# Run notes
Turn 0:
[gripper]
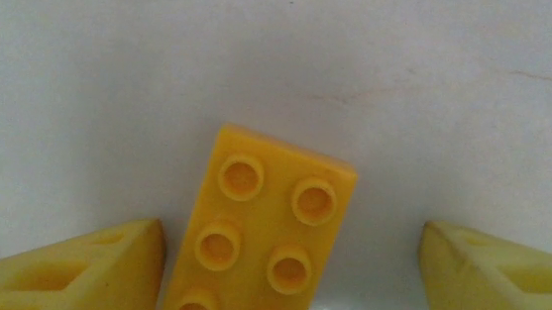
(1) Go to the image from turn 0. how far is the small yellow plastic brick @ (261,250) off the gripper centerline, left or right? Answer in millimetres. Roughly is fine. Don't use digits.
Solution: left: seven millimetres
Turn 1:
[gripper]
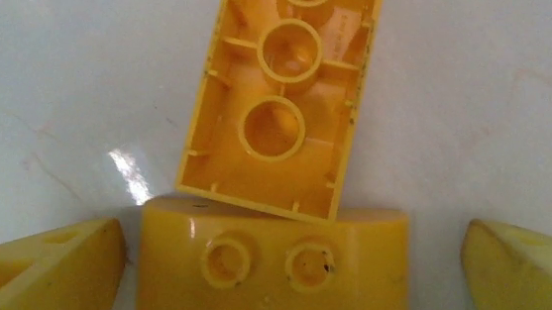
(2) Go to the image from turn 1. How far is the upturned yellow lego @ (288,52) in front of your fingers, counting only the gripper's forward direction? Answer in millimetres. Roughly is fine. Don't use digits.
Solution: seventeen millimetres
